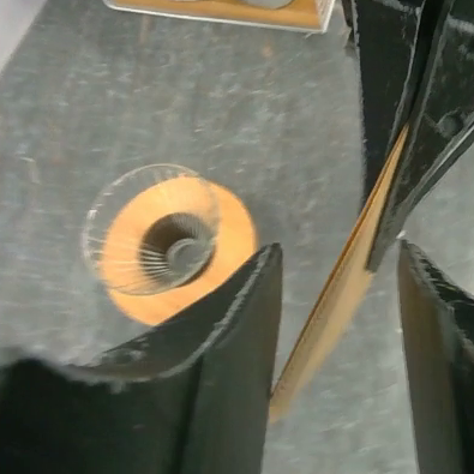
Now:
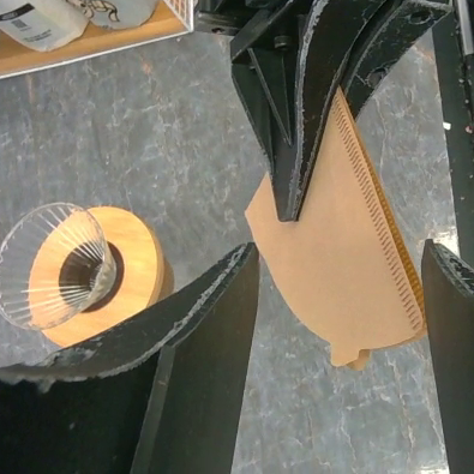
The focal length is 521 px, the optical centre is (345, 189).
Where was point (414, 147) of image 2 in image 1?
out of view
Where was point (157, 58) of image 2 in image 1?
[281, 46]
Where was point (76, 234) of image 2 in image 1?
[176, 200]
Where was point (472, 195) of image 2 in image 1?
out of view
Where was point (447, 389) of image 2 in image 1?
on the gripper
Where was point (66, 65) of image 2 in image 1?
[187, 20]
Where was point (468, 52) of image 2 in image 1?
out of view
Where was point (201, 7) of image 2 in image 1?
moved
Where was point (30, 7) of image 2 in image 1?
out of view
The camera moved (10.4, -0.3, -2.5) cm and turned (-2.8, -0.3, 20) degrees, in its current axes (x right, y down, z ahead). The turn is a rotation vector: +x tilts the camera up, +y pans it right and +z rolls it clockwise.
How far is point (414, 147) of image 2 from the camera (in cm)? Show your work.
Same point in image 1: out of view, so can't triangulate
Depth ≈ 56.8 cm
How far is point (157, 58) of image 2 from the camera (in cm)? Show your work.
Same point in image 1: (281, 46)
Lens distortion: small
Without the rotation = (281, 46) rotated by (2.8, 0.3, -20) degrees = (233, 50)
Disparity in x = 233 − 157 = 76 px
Pixels from centre = 233 − 345 = -112 px
Depth = (focal length × move right − pixels from centre × move ahead) ÷ disparity = (521 × 10.4 − (-112) × (-2.5)) ÷ 76 = (5418.4 − 280) ÷ 76 = 5138.4 ÷ 76 = 67.6 cm
